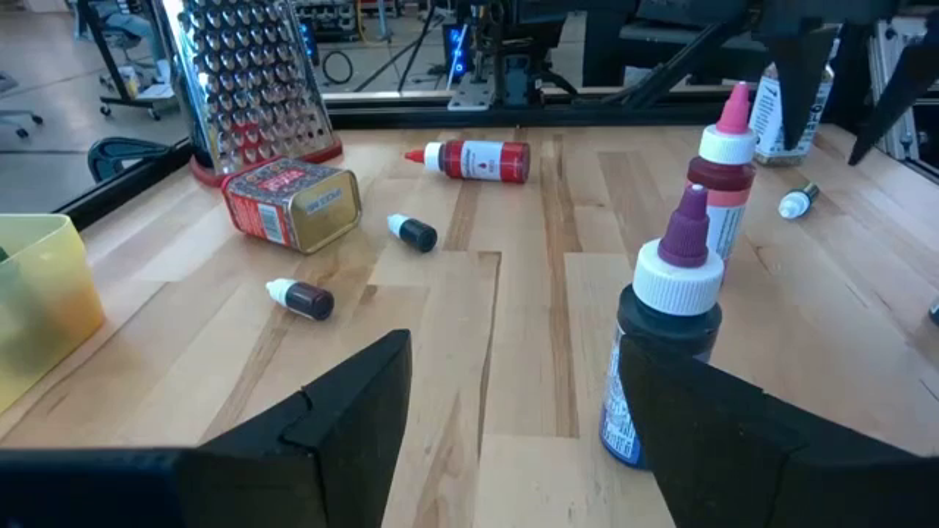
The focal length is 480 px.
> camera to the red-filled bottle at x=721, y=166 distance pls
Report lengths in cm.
25.6 centimetres
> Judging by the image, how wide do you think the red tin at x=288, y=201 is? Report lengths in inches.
4.0 inches
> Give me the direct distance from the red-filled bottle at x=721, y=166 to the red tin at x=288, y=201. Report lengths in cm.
27.3 centimetres
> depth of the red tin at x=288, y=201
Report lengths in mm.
329 millimetres
